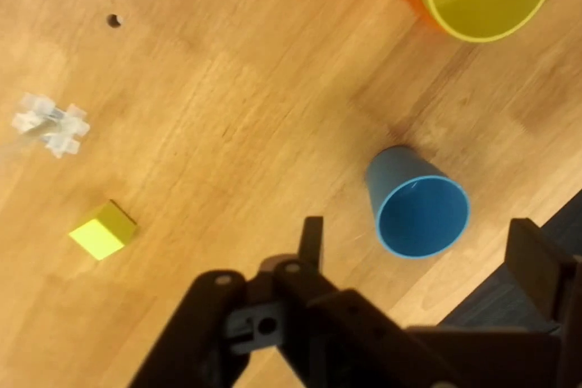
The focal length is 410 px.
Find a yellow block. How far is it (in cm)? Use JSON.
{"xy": [104, 231], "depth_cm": 34.7}
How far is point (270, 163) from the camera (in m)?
0.37
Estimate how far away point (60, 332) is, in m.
0.43
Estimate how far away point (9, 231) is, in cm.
36.4
